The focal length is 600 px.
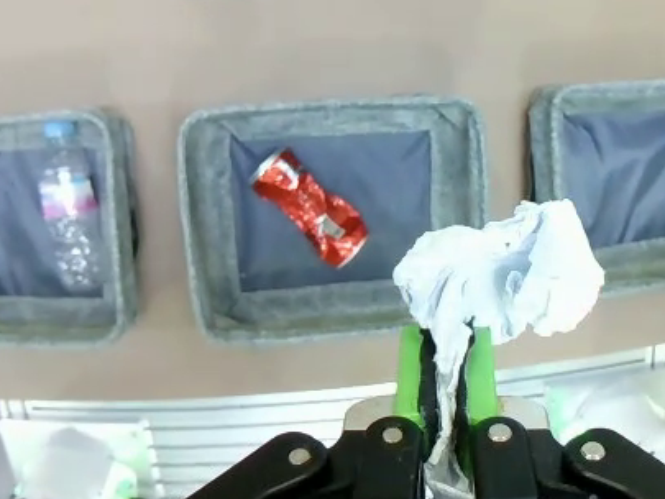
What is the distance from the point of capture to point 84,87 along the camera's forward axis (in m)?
0.583

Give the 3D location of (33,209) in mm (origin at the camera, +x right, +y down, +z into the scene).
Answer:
(-329, -39, 596)

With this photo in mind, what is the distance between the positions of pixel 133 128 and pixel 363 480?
564mm

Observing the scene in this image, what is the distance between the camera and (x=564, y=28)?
60.0 centimetres

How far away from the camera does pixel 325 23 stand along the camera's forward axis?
58.6 centimetres

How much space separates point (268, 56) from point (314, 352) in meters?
0.320

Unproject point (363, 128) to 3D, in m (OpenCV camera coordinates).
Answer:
(0.031, -0.124, 0.600)

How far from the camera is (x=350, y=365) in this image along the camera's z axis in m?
0.657

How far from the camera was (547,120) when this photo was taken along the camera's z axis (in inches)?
22.17

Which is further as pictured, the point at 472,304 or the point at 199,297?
the point at 199,297

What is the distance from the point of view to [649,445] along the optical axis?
0.681m

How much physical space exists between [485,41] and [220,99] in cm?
28.9

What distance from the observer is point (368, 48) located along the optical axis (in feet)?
1.946

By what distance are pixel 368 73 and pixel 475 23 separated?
5.12 inches

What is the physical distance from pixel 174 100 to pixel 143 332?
251 mm

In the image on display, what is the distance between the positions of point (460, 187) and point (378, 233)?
9.9 centimetres

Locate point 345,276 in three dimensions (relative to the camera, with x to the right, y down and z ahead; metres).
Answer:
(0.014, 0.029, 0.633)

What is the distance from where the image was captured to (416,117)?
0.597 metres

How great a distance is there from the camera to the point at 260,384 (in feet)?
2.148

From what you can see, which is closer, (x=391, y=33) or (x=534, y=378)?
(x=391, y=33)

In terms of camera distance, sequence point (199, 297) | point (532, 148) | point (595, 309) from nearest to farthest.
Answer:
point (199, 297)
point (532, 148)
point (595, 309)

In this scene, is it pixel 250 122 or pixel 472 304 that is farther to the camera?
pixel 250 122

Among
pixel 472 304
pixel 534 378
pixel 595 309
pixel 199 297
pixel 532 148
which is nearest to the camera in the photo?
pixel 472 304
